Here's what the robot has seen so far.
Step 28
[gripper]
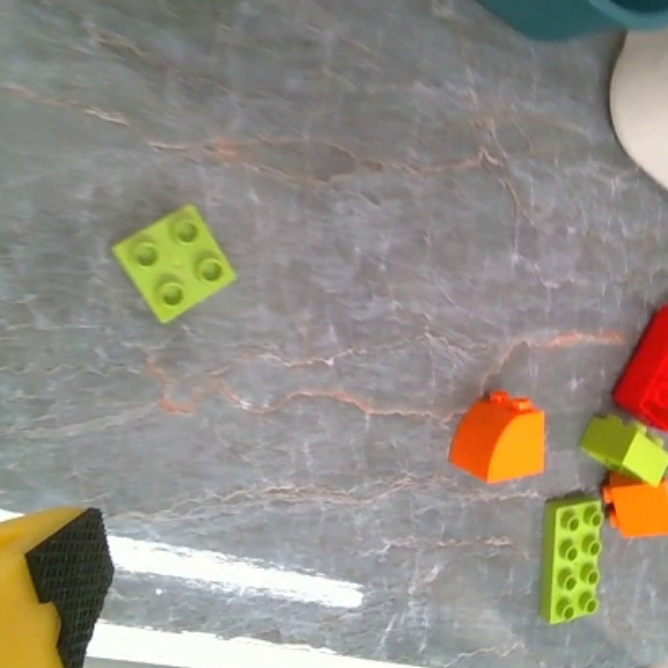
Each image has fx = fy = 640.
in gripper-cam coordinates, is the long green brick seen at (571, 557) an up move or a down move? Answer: Down
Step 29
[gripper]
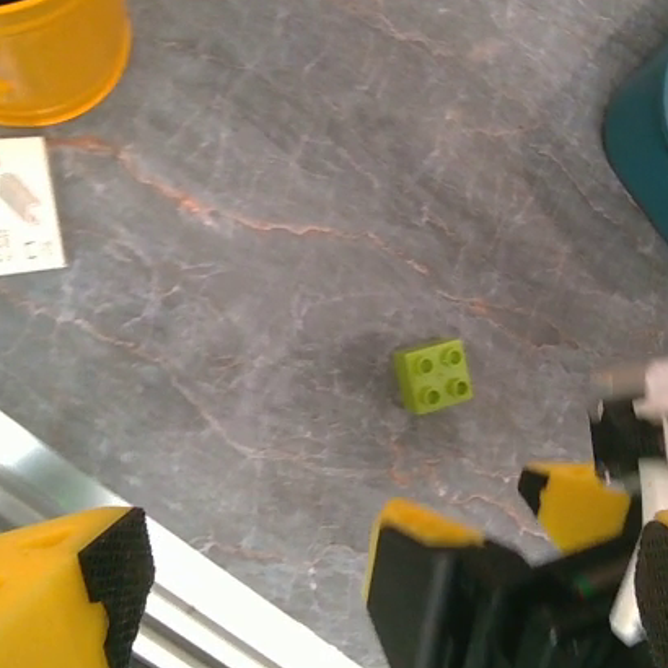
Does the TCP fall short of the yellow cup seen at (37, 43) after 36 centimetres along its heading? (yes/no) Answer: No
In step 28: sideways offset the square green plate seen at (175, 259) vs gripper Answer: 7.8 centimetres to the left
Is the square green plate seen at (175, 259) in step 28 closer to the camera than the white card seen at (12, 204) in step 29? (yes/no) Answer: Yes
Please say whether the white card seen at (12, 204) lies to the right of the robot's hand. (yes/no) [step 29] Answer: No
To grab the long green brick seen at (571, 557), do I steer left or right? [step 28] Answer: Right
